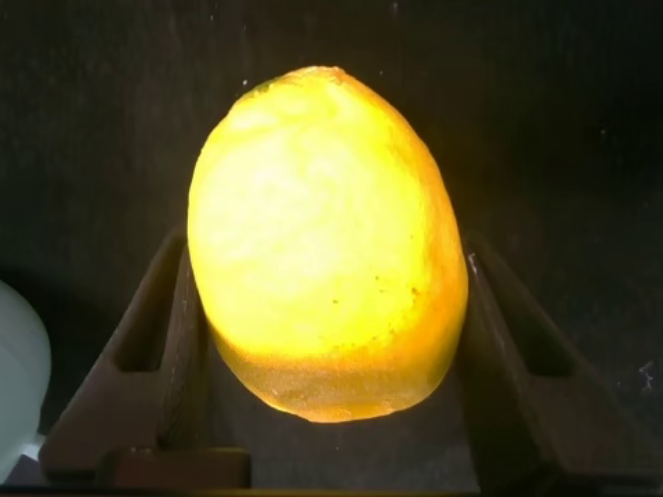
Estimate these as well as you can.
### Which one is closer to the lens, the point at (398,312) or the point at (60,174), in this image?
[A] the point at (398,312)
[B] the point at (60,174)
A

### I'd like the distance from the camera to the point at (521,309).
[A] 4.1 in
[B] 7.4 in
A

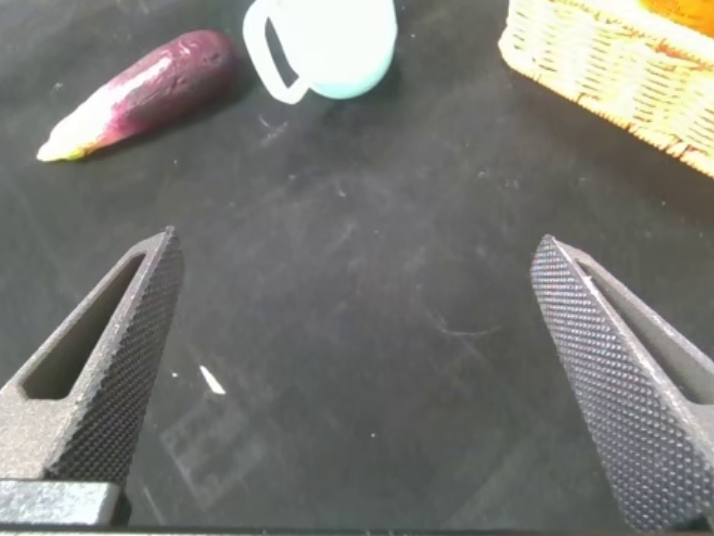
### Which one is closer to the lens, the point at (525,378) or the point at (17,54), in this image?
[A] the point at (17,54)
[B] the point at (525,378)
B

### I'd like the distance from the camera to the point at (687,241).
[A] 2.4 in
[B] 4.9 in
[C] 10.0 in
C

